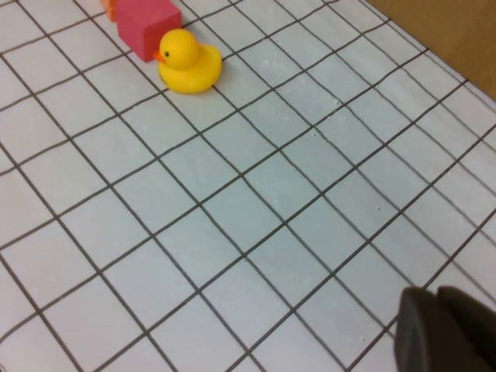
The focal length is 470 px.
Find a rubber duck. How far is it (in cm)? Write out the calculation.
Location: (187, 62)
Endpoints: (159, 47), (214, 82)
Size in the image = √((214 - 159)² + (82 - 47)²) = 65 px
Actual size ≈ 4.9 cm
Distance from the camera = focal length × actual size / size in the image = 470 × 4.9 / 65 = 35.4 cm
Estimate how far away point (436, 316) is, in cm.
9.8
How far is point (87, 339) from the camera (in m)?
0.276
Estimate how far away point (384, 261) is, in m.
0.335
